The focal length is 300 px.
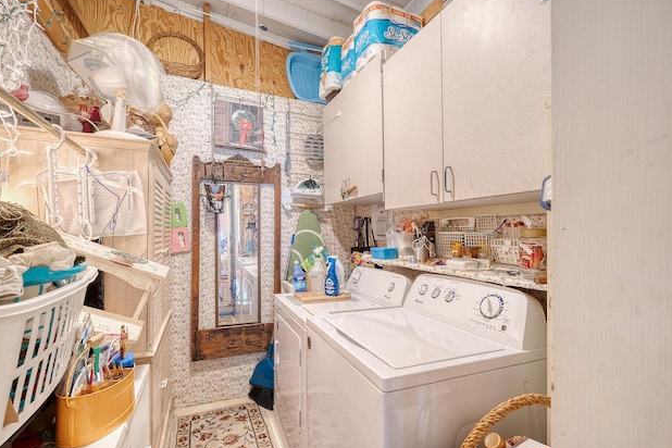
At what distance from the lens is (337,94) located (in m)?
2.54

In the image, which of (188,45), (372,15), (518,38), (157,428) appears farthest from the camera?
(188,45)

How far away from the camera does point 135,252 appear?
1.31m

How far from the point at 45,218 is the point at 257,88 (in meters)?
1.95

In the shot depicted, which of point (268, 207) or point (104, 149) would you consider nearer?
point (104, 149)

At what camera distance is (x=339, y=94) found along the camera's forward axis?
2.41 meters

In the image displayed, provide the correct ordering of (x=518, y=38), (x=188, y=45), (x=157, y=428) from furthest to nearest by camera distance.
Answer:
(x=188, y=45) > (x=157, y=428) > (x=518, y=38)

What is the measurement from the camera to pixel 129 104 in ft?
5.01

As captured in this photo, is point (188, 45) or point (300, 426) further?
point (188, 45)

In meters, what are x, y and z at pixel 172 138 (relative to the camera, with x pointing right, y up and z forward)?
(-1.06, 0.55, 1.96)

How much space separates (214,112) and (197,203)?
76 centimetres

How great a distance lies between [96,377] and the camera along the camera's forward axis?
0.81 meters

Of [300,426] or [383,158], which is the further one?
[383,158]

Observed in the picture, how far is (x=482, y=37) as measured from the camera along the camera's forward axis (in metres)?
1.23

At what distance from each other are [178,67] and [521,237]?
2.65 metres

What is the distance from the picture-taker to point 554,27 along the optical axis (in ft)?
1.32

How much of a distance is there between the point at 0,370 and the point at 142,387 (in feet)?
2.51

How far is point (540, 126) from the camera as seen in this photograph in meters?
1.02

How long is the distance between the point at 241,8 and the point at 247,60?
1.24ft

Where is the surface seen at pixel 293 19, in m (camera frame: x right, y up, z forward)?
(-0.35, 1.68, 2.49)

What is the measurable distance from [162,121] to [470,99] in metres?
1.83

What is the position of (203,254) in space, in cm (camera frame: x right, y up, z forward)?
(-108, -25, 247)

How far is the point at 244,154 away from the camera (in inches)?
102
